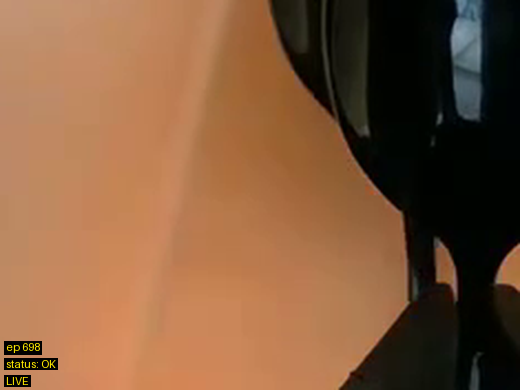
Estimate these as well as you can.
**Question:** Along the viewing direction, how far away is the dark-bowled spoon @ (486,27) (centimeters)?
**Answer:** 8.4 cm

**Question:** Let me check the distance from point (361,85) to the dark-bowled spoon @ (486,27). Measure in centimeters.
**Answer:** 1.7 cm

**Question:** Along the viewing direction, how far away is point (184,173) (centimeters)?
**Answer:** 12.4 cm

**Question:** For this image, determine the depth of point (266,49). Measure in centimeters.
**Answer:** 11.1 cm

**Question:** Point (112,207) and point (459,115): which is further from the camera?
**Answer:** Point (112,207)

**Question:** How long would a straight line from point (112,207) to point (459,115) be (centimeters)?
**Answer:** 6.6 cm

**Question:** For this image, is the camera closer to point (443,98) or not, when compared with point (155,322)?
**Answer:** Yes

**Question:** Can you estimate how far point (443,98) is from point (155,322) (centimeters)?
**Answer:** 7.4 cm

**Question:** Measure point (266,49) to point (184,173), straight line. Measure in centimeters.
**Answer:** 2.6 cm

